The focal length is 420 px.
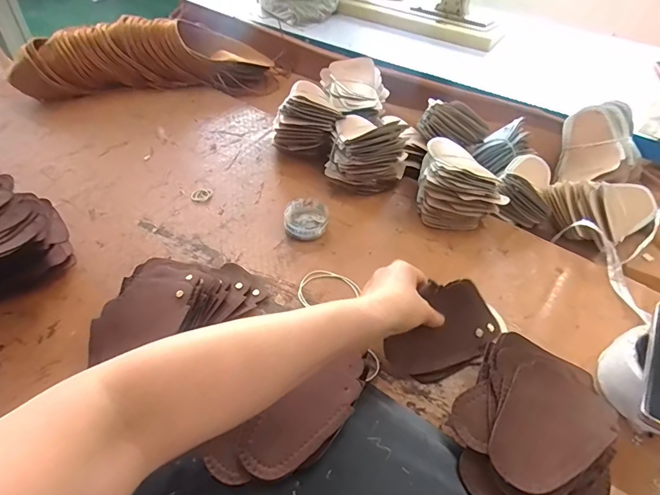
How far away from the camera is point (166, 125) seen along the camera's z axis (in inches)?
30.95

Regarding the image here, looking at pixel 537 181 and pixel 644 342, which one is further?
pixel 537 181

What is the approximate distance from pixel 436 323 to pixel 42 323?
45.9 centimetres

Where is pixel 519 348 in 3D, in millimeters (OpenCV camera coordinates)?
(199, 106, 449)

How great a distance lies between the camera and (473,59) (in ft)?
3.169

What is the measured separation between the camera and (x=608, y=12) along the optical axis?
1.927m

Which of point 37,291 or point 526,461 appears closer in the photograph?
point 526,461

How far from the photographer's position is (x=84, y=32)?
0.820 m

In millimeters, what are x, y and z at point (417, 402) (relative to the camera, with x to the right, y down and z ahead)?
(94, 167, 458)

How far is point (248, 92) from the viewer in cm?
94.7

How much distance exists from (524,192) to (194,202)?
51.4cm

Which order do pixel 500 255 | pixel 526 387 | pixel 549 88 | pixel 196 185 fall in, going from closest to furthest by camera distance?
1. pixel 526 387
2. pixel 500 255
3. pixel 196 185
4. pixel 549 88

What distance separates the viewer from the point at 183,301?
46.2 cm

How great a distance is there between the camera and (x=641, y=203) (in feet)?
2.277

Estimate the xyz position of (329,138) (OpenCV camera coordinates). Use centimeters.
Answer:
(-0.2, -18.6, 71.5)

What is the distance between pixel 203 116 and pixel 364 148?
36.2 cm

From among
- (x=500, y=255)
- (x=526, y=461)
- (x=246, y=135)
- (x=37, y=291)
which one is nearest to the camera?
(x=526, y=461)

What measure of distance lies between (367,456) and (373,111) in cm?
60.7

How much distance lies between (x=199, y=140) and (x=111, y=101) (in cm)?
24.4

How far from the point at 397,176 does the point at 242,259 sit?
302mm

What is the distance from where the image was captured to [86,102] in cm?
84.2

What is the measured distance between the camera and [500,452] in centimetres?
38.2

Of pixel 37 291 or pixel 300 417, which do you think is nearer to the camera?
pixel 300 417
